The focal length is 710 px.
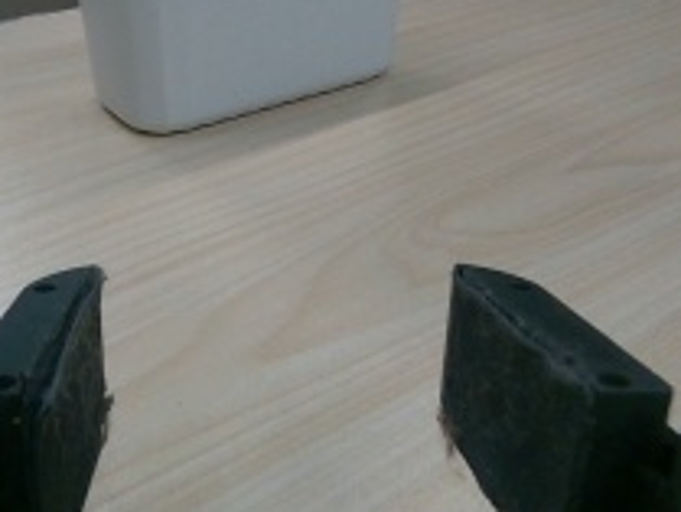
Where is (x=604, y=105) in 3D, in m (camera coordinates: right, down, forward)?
(0.118, -0.069, 0.349)

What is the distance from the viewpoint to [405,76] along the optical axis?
1.221 feet

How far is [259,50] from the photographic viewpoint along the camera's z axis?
301 millimetres

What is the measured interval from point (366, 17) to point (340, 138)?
6.2 centimetres

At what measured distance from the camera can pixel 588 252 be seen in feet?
0.816

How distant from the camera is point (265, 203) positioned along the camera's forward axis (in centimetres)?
26.2

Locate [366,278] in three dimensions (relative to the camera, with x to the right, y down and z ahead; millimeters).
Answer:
(7, 7, 228)

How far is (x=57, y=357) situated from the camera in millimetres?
75

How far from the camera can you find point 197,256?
232 millimetres

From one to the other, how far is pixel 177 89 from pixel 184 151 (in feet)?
0.084

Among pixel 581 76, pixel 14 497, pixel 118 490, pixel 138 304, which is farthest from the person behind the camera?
pixel 581 76

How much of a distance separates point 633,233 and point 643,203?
0.023 metres

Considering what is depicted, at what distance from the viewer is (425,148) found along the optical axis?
306 millimetres

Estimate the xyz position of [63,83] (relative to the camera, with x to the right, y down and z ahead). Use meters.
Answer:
(-0.143, -0.090, 0.349)

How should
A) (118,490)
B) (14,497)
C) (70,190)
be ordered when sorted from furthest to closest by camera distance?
(70,190) > (118,490) > (14,497)

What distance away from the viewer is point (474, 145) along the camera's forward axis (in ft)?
1.017

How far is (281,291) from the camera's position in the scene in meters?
0.219

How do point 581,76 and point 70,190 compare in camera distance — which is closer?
point 70,190

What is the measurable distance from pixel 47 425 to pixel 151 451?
101mm

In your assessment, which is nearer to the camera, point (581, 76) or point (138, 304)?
point (138, 304)

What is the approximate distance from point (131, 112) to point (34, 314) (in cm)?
22.9

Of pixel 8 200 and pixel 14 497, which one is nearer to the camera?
pixel 14 497
